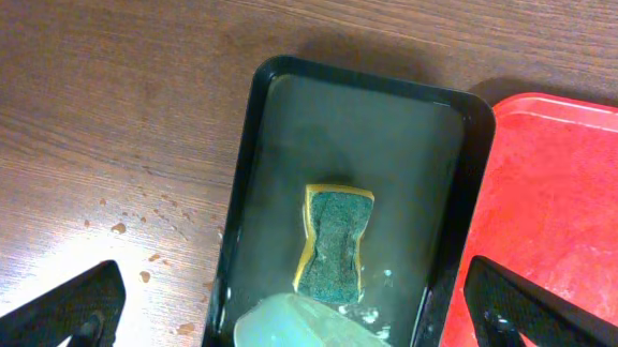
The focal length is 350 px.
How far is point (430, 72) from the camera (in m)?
0.30
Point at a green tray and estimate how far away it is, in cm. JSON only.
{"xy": [259, 122], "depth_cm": 30.5}
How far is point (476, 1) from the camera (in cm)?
29.9
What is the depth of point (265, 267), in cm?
31.5
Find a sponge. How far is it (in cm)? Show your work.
Pixel: (335, 245)
Opposite edges: (325, 302), (341, 185)
Size in pixels = sqrt((341 - 325)**2 + (302 - 185)**2) = 118 px
Real size ~ 9.8 cm
Distance from the camera = focal length * real size / size in pixels = 350 * 9.8 / 118 = 29.1 cm
